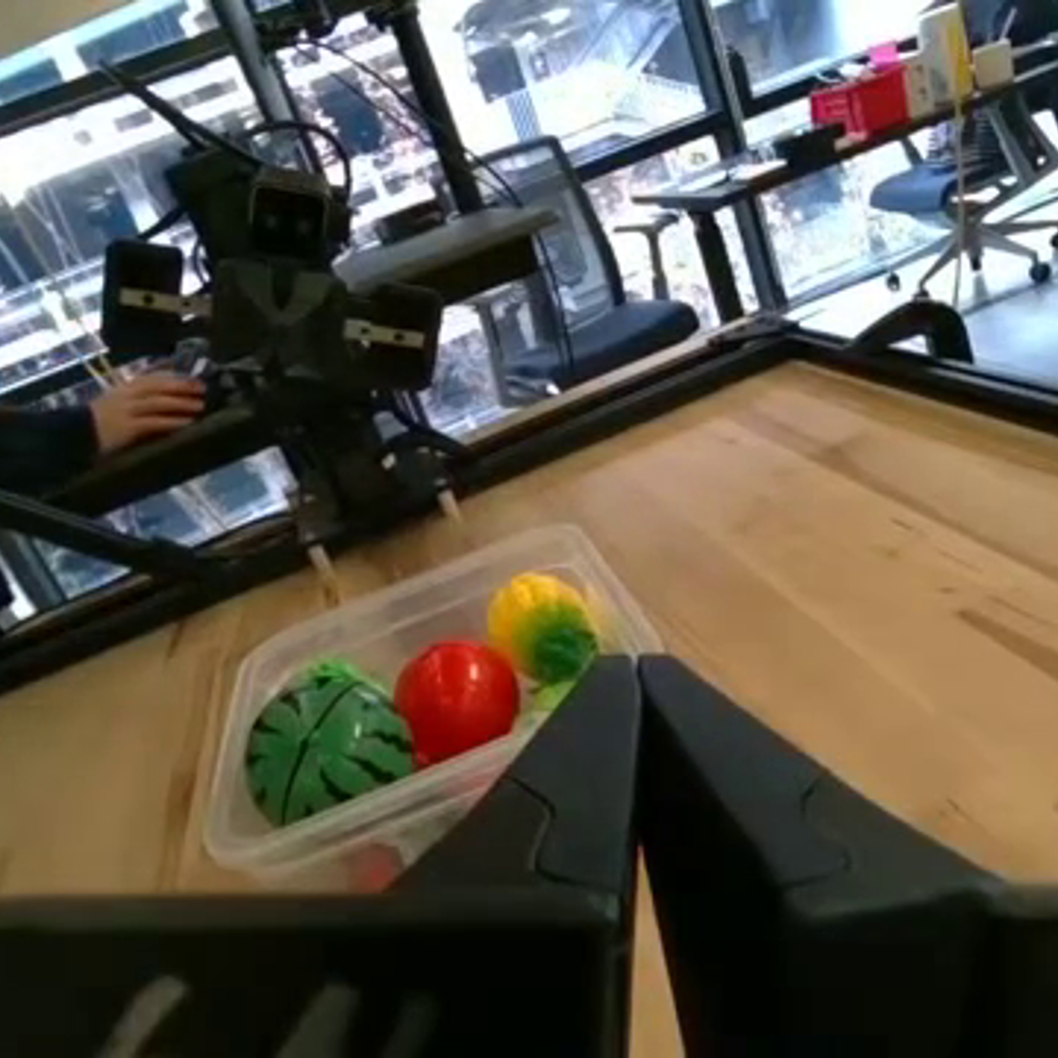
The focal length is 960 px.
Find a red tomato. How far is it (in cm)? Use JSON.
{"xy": [459, 695], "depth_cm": 36.0}
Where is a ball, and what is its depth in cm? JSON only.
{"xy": [330, 739], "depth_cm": 33.5}
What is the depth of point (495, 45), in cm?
314.6
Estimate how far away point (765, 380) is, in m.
0.752
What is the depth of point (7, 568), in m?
0.810
